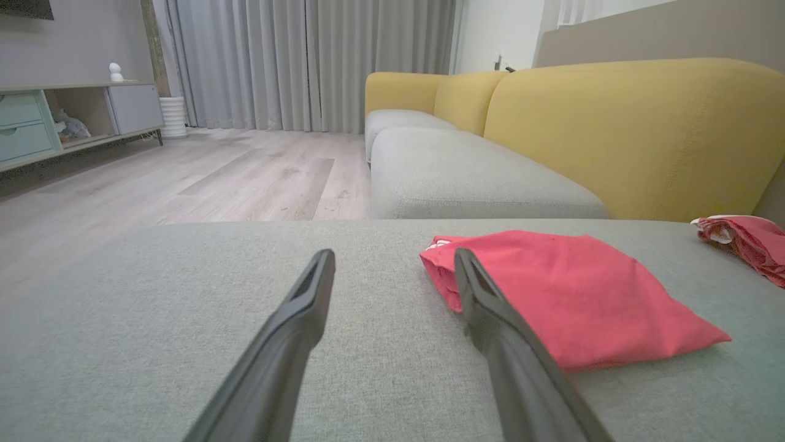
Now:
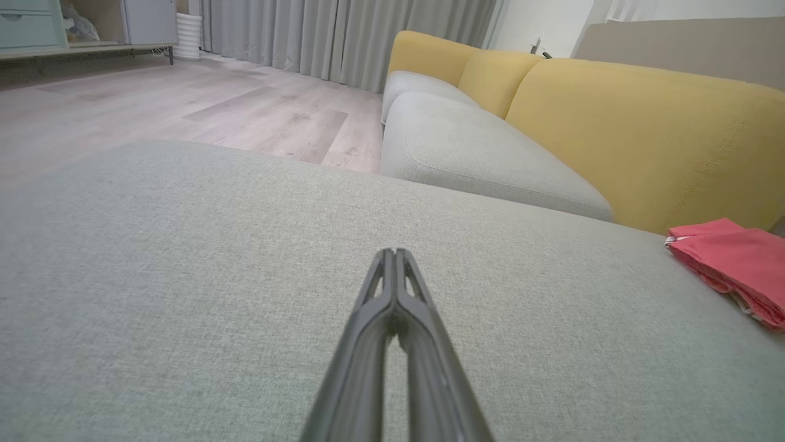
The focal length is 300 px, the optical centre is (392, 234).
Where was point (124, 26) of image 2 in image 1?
[112, 119]
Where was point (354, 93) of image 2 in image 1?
[337, 138]
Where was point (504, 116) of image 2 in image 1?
[482, 134]
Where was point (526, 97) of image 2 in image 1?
[498, 111]
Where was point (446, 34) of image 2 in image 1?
[413, 67]
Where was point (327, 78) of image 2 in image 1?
[310, 130]
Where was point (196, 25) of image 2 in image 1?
[179, 105]
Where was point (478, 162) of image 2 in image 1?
[462, 185]
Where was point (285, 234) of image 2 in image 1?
[279, 302]
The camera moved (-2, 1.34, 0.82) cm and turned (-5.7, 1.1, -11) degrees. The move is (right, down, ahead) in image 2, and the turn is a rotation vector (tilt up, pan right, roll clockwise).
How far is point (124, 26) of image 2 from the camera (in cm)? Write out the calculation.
Same point in image 1: (112, 119)
Lens distortion: too large to triangulate
Estimated depth: about 175.9 cm
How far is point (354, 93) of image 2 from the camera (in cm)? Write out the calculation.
Same point in image 1: (337, 138)
Lens distortion: small
With the camera's turn undone = (337, 138) rotated by (5.7, -1.1, 11) degrees = (352, 94)
Shift in x = 352 - 354 = -2 px, too small to triangulate
Estimated depth: about 302.5 cm
